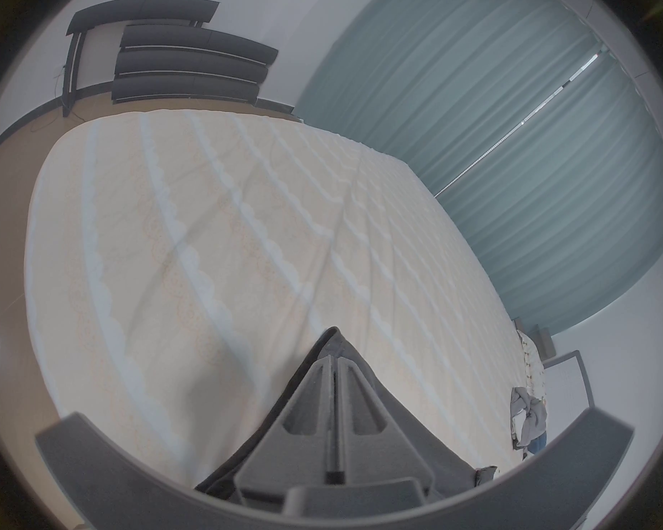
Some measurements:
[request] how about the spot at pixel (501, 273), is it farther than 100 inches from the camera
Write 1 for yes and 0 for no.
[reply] 0
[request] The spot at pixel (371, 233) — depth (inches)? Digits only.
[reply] 12.4
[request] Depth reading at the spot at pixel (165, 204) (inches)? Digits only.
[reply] 5.3
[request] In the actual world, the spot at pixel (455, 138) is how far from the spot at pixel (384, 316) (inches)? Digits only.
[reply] 60.1
